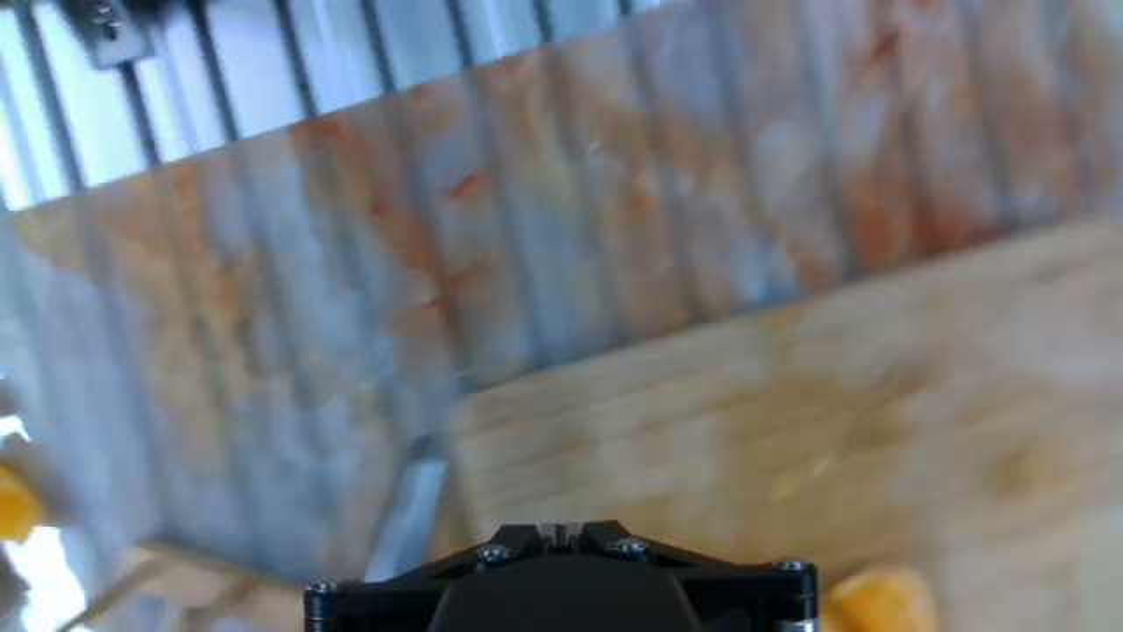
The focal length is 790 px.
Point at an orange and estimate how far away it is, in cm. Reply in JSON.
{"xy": [883, 599], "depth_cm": 36.0}
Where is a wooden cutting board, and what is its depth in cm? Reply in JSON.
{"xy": [874, 423], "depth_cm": 38.1}
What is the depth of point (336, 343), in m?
0.389
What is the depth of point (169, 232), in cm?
38.3
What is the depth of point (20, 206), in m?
0.381
